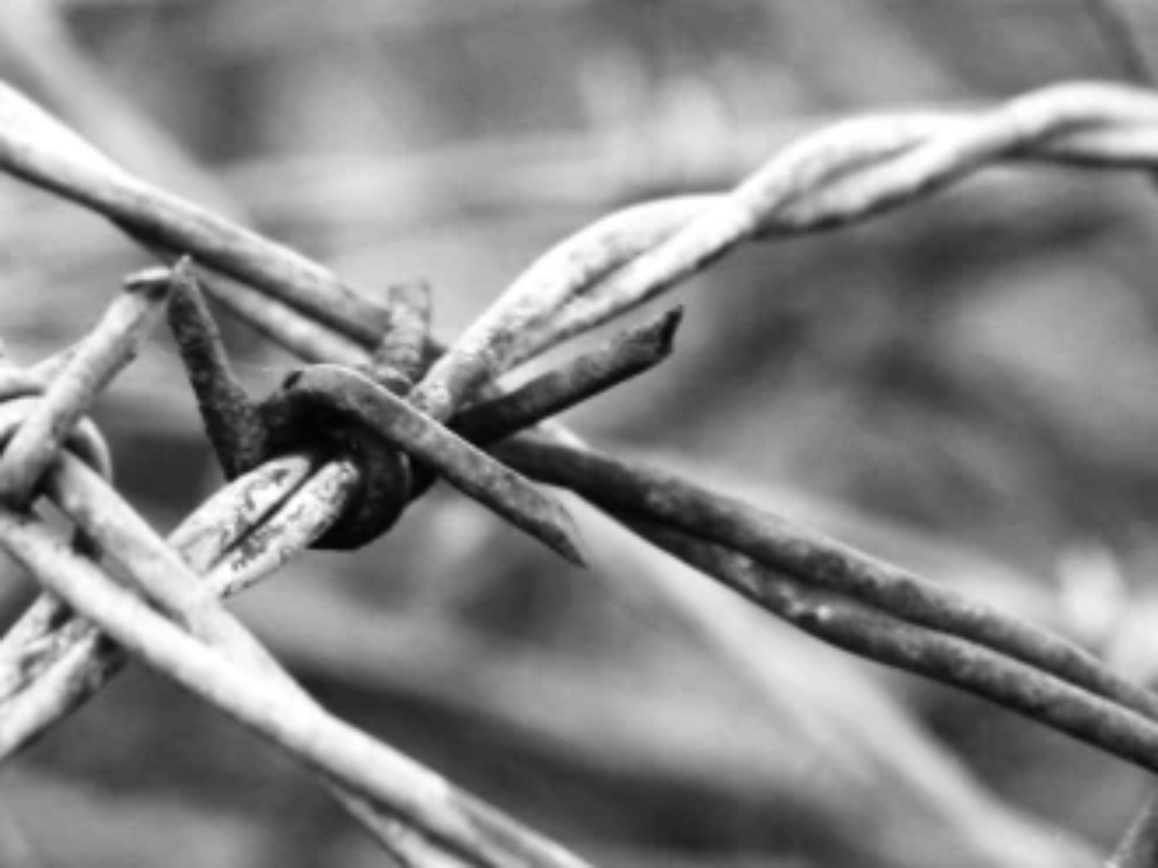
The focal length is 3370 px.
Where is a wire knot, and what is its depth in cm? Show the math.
Pixel: (390, 418)
Endpoints: (194, 390), (655, 362)
Size in pixels = √((655 - 194)² + (390 - 362)²) = 462 px
True size ≈ 3.2 cm
Distance from the camera = focal length × true size / size in pixels = 3370 × 3.2 / 462 = 23.3 cm
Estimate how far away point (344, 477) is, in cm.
23.5
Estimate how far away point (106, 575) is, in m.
0.228
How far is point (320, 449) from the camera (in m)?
0.237
